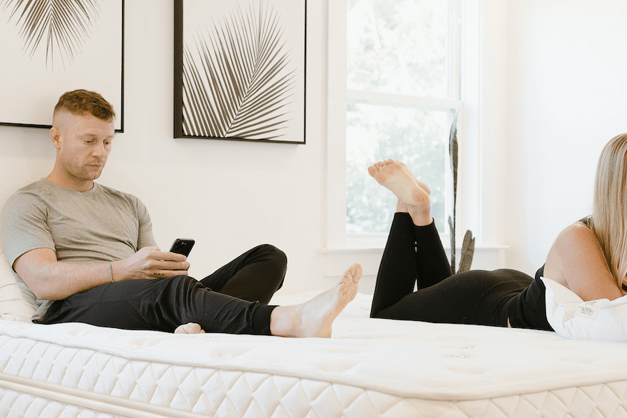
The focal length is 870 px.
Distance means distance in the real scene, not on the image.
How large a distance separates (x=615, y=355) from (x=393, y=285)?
1.50 metres

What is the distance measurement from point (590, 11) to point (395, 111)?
1.04 metres

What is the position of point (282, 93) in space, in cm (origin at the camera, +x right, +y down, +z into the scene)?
(-13, -48, 369)

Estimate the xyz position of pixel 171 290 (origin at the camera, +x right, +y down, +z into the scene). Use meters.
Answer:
(-0.38, 0.22, 2.34)

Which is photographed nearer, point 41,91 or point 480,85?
point 41,91

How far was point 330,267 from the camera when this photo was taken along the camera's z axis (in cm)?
384

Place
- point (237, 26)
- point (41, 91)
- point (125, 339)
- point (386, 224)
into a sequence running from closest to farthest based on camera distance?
1. point (125, 339)
2. point (41, 91)
3. point (237, 26)
4. point (386, 224)

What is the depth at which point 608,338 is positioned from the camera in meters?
1.91

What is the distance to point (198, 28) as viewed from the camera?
3445 mm

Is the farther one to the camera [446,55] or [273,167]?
[446,55]

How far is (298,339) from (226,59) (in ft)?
6.01

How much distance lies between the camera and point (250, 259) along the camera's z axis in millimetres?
2791

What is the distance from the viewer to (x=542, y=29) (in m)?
4.36

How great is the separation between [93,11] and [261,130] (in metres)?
0.81

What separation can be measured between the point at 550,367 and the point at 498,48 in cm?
332

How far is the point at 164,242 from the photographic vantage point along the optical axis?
335cm

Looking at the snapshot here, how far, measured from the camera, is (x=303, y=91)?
376cm

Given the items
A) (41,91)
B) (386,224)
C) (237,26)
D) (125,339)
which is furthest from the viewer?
(386,224)

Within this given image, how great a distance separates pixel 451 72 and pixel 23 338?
9.36 ft

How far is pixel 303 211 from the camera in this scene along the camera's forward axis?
3.78 meters

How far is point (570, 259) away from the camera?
7.31 ft

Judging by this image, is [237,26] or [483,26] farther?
[483,26]

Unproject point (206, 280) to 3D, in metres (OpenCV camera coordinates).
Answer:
(-0.34, 0.23, 2.84)
